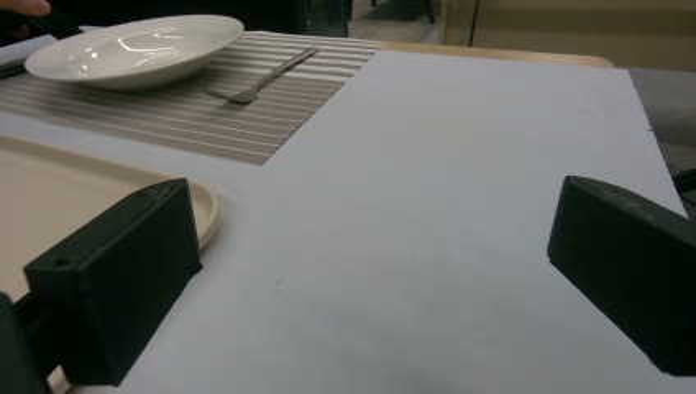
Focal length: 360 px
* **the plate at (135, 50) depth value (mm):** 432
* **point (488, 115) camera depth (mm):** 282
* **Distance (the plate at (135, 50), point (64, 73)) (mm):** 107
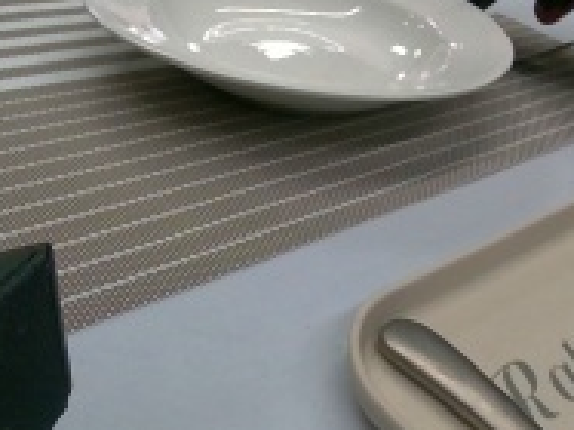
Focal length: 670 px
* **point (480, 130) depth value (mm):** 335
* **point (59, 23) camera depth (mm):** 376
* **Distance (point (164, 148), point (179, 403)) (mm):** 132
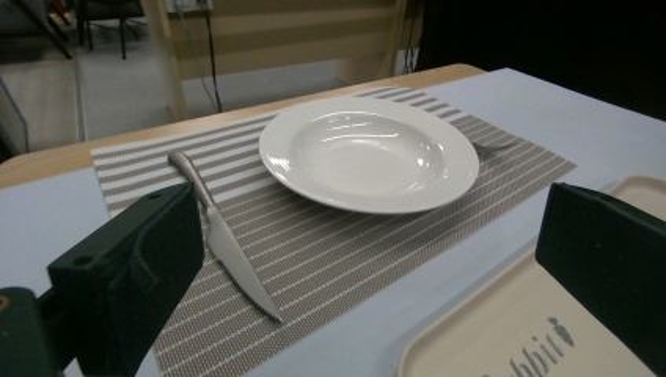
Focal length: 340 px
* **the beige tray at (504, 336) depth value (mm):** 218
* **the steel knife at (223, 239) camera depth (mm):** 271
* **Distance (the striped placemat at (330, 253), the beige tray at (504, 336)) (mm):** 131
